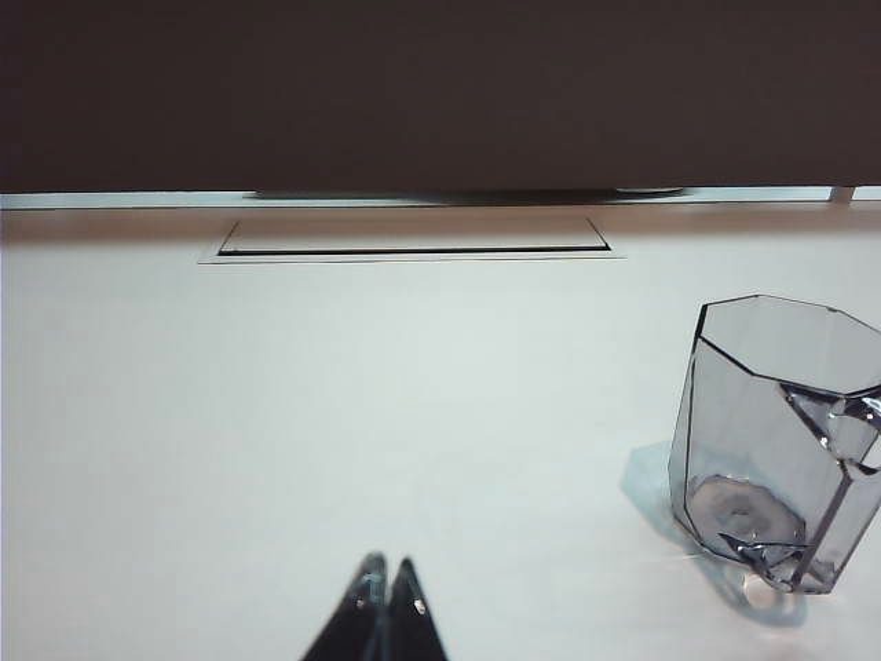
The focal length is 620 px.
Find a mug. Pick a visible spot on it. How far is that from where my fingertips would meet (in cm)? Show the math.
Where the fingertips would meet: pixel (391, 582), depth ~ 9.5 cm
Mug: pixel (778, 444), depth ~ 23.4 cm
Forward = object depth - fingertip depth = 23.4 - 9.5 = 13.9 cm
Right of the fingertips ~ 13.1 cm
Down from the fingertips ~ 0.4 cm
Distance = sqrt(forward**2 + right**2 + down**2) = sqrt(13.9**2 + 13.1**2 + 0.4**2) = 19.1 cm
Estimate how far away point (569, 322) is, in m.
0.48
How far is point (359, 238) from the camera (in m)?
0.63
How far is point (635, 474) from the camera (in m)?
0.34
